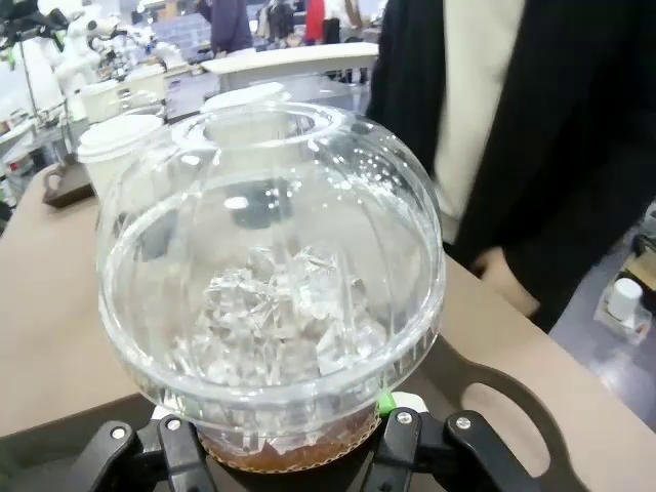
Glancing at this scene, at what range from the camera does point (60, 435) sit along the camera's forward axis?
0.205 m

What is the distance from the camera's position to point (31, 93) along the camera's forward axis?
1.780 meters

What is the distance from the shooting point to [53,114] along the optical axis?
199.4cm

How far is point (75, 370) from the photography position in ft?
0.911

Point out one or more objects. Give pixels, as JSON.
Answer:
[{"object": "dome-lidded cup", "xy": [272, 257]}]

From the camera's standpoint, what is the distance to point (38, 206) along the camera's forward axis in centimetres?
57.3

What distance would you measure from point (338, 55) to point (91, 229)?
181.5 centimetres

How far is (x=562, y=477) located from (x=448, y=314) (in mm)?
177

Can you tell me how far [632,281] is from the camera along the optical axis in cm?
127.9

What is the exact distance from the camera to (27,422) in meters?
0.226

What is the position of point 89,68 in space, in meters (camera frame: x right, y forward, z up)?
(-1.692, 2.008, 1.330)

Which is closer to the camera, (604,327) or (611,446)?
(611,446)

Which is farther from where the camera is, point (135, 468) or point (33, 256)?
point (33, 256)

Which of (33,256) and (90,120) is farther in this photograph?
(90,120)

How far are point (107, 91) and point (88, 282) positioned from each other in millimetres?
471

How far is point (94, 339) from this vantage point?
30.9cm

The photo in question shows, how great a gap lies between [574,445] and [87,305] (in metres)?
0.473

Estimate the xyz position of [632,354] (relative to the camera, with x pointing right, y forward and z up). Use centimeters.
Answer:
(137.1, 122.5, -44.3)
